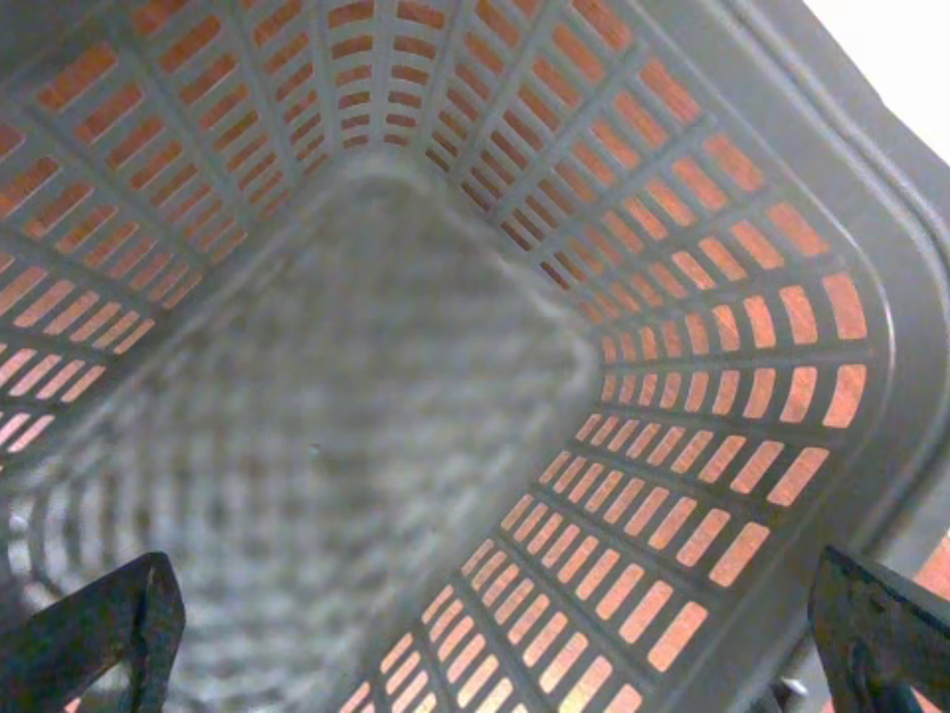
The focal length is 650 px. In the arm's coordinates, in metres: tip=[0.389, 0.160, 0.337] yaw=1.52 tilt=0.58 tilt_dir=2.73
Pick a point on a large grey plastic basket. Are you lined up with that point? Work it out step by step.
Large grey plastic basket: at (382, 290)
Going straight down, the gripper lands at: (384, 449)
Offset right in the image ≈ -0.004 m
Offset up in the image ≈ 0.100 m
Image right, in the arm's axes = (cos(yaw), sin(yaw)) = (cos(1.52), sin(1.52)) = (0.051, 0.999)
Image up, in the arm's axes = (-sin(yaw), cos(yaw)) = (-0.999, 0.051)
Move = offset right × image right + offset up × image up = -0.004 × (0.051, 0.999) + 0.100 × (-0.999, 0.051) = (-0.100, 0.001) m
New position = tip + move = (0.389, 0.160) + (-0.100, 0.001) = (0.289, 0.161) m
Distance to move = √((-0.100)² + 0.001²) = 0.100 m
Lined up (within 0.02 m)? 0.100 ≥ 0.02, so no
